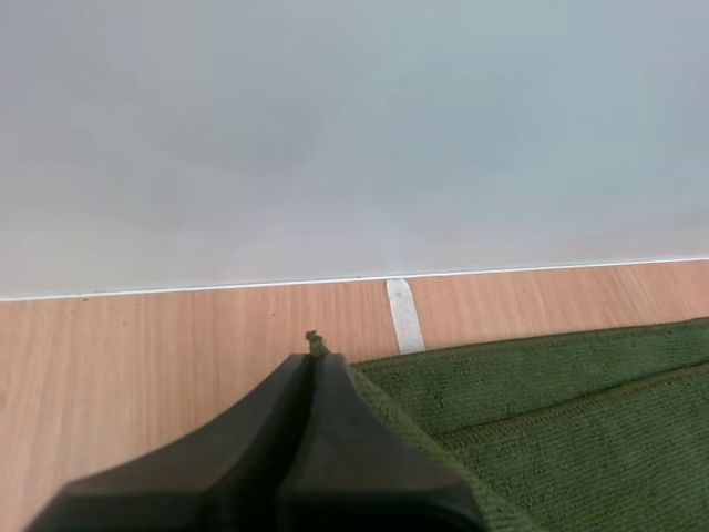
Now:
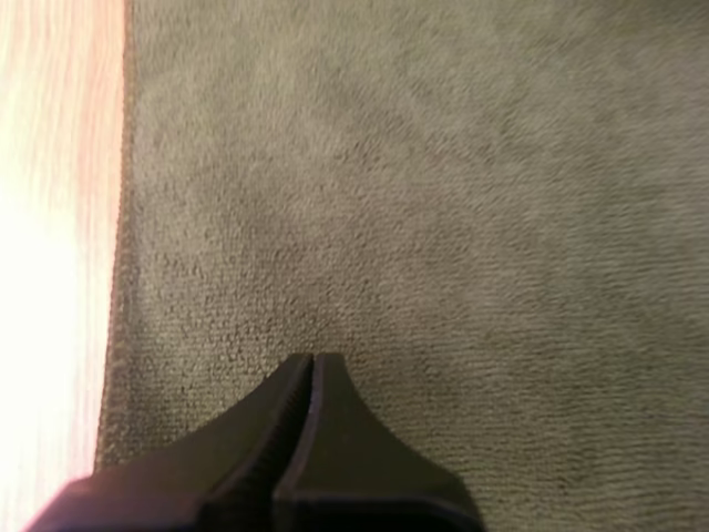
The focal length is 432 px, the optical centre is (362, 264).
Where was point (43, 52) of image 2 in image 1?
out of view
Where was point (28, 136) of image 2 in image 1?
out of view
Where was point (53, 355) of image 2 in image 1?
out of view
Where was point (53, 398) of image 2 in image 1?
out of view
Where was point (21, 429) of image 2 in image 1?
out of view
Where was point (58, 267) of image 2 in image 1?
out of view
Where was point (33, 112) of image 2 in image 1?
out of view
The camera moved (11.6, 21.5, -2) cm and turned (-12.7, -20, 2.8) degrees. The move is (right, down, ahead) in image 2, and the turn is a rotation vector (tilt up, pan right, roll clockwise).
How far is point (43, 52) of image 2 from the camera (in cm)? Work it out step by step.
In image 1: out of view, so can't triangulate
Depth ≈ 17.2 cm
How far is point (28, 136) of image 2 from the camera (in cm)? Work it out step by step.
In image 1: out of view, so can't triangulate
Depth ≈ 16.6 cm
